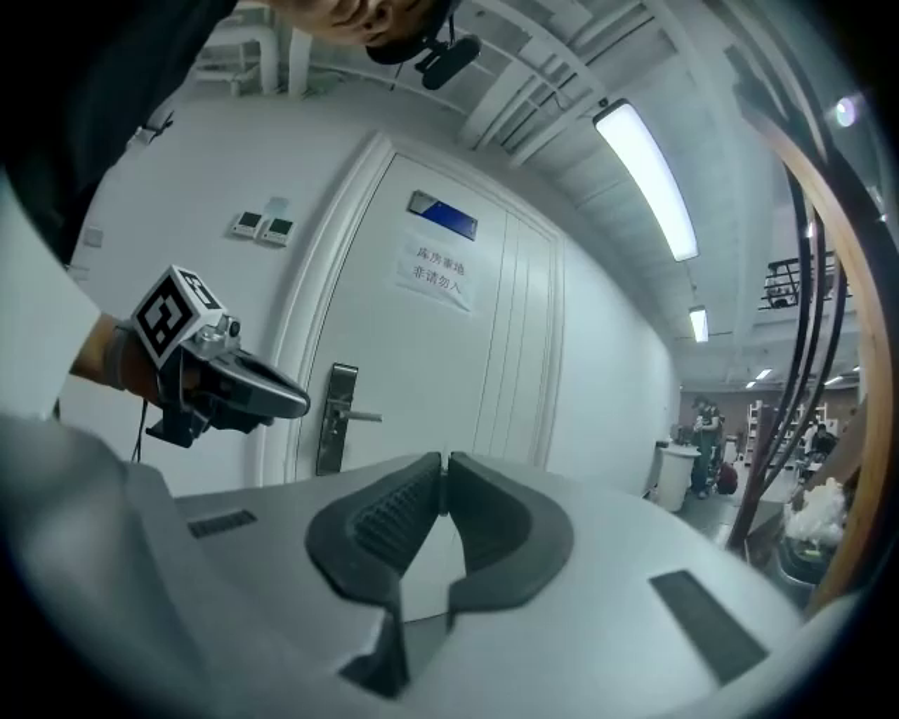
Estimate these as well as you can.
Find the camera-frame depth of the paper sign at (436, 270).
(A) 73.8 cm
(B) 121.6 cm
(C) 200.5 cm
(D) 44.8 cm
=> (A) 73.8 cm
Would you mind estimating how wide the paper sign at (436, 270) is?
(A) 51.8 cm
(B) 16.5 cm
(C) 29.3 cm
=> (C) 29.3 cm
